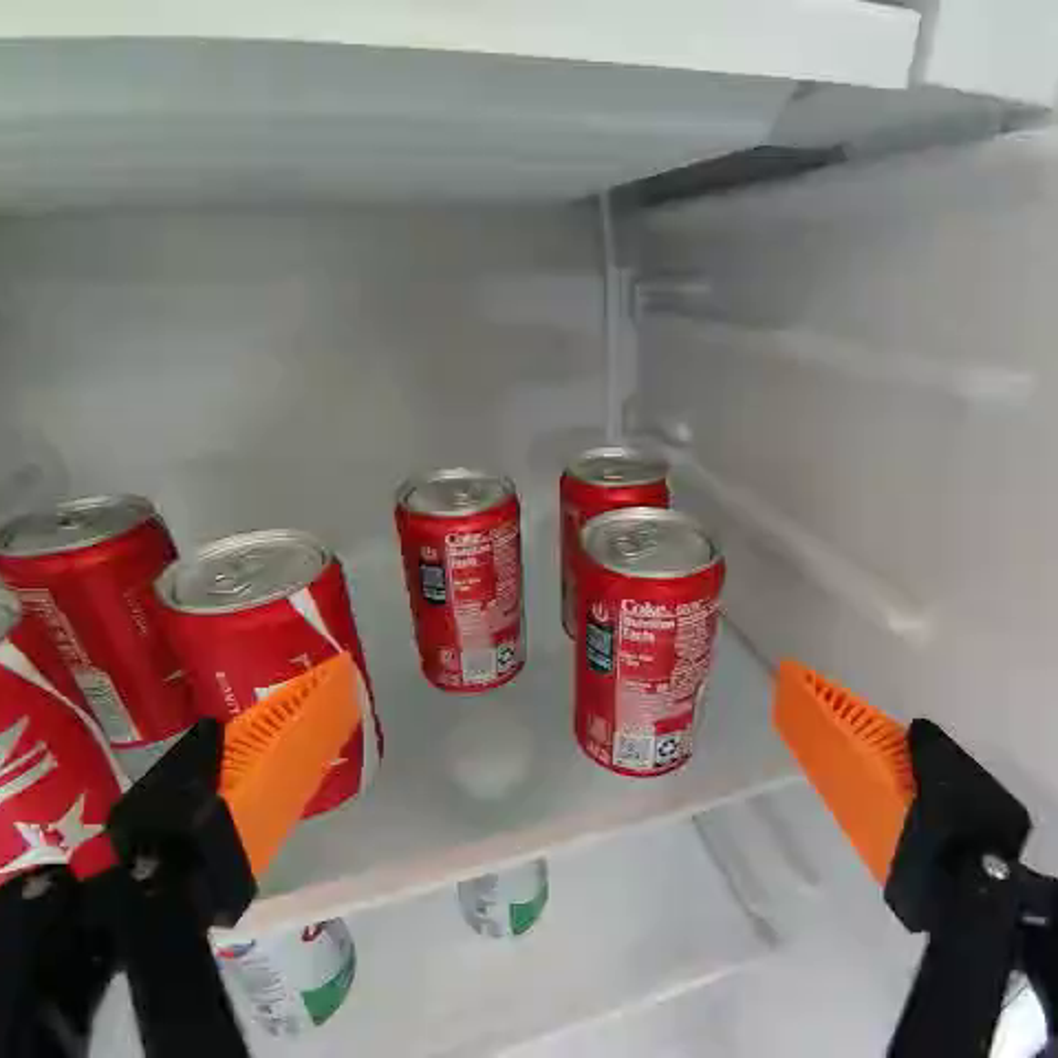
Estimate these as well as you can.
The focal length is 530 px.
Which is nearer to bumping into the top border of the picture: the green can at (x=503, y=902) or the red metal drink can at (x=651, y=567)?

The red metal drink can.

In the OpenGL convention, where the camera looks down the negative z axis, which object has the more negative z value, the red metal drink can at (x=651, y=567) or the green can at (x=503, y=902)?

The green can.

